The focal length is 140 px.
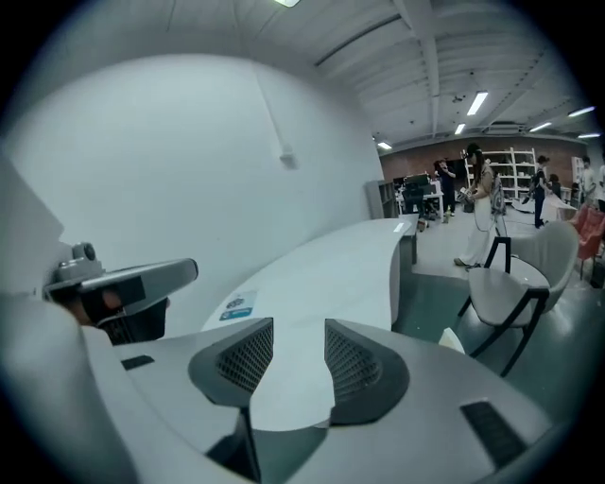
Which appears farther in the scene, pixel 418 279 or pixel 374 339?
pixel 418 279

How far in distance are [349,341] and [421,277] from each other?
1725mm

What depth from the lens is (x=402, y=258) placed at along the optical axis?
4.748ft

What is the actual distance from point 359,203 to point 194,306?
1.559 meters

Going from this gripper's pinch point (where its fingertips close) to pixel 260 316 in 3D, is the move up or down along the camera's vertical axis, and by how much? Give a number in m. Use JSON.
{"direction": "down", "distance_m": 0.136}

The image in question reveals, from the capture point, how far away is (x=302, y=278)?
1.668ft

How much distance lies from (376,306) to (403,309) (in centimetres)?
104.8

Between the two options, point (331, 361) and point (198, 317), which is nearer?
point (331, 361)

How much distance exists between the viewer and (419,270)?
5.396ft

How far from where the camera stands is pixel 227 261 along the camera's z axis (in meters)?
0.608

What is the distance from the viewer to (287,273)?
0.575m

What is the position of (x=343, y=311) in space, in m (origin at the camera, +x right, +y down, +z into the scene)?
(0.101, 0.146, 0.311)

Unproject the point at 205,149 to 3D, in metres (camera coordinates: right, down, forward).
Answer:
(-0.424, -0.445, 0.500)

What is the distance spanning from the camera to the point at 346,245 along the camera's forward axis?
2.218 ft

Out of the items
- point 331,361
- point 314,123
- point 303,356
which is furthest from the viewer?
point 314,123

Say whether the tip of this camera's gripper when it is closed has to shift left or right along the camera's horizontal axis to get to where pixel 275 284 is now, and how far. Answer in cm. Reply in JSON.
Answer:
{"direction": "left", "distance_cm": 8.4}

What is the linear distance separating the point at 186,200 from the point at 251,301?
481mm

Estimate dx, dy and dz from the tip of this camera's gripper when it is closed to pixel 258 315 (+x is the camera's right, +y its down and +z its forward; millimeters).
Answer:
(-111, 137, 273)

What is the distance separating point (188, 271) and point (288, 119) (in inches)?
43.54

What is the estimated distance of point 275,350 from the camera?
0.261 metres

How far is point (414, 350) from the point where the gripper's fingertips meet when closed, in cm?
8.5

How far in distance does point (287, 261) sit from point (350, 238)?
353 mm

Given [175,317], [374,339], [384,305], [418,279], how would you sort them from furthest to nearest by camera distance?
[418,279]
[175,317]
[384,305]
[374,339]

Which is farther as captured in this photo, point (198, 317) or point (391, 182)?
point (391, 182)

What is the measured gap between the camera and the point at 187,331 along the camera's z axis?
1.563 ft

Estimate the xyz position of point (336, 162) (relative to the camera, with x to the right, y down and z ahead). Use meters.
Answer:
(0.311, -0.748, 1.111)

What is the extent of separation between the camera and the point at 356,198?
134.6 cm
